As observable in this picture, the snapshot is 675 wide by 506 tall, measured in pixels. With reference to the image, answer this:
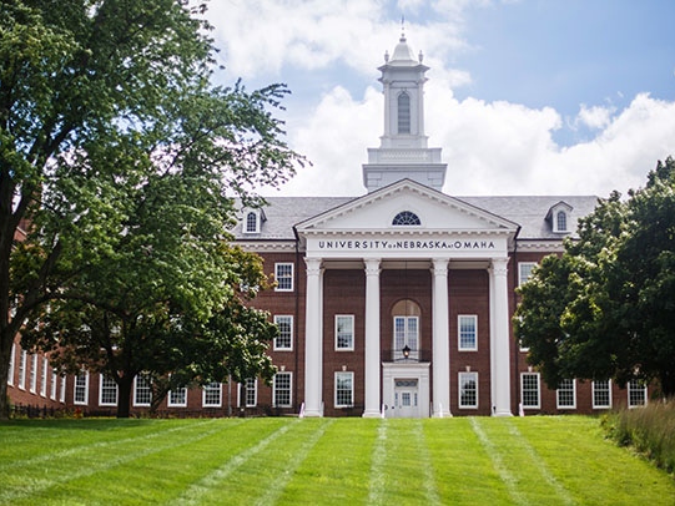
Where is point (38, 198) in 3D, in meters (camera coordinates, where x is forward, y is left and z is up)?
(29.58, 7.50, 1.36)

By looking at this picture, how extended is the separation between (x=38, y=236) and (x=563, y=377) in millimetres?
22877

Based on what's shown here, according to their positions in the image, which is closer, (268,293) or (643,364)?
(643,364)

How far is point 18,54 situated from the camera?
2745cm

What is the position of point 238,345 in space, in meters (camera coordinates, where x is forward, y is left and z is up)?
(43.21, 3.59, -3.39)

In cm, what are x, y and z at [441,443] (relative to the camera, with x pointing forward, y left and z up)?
(2818, -245, -450)

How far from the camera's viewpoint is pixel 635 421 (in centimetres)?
2780

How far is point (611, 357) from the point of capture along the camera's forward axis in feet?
132

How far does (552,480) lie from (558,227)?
4689cm

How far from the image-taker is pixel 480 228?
63955mm

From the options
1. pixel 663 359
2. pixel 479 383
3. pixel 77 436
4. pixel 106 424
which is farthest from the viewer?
pixel 479 383

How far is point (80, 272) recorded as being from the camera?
32682mm

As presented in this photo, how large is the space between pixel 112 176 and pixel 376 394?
108 ft

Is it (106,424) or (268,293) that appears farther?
(268,293)

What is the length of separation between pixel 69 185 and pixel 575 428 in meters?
14.4

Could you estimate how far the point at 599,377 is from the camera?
139 feet

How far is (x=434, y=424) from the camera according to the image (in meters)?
32.8

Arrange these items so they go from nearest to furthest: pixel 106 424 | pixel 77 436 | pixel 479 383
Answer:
pixel 77 436
pixel 106 424
pixel 479 383

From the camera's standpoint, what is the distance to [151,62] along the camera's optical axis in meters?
32.9

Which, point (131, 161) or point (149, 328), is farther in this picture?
point (149, 328)

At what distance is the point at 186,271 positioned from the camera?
31.0 m

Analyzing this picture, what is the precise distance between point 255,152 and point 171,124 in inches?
112

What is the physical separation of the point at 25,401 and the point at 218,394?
45.9ft
